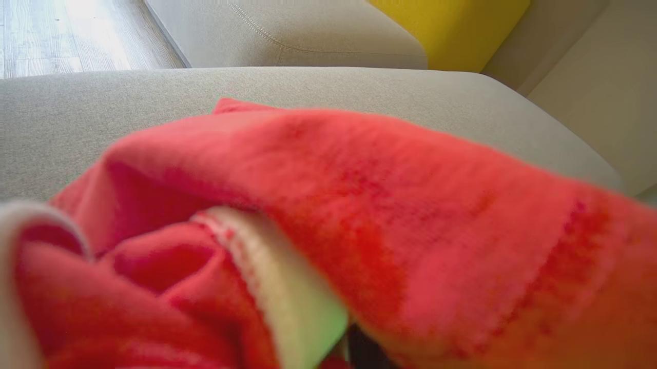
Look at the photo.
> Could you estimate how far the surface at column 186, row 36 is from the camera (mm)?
683 millimeters.
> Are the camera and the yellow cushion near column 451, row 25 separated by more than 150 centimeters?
No.
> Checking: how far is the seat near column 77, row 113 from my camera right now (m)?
0.193 meters.
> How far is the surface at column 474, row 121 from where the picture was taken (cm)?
41.0 centimeters.
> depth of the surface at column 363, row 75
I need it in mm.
390 millimeters.
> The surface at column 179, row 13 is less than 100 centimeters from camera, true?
Yes.
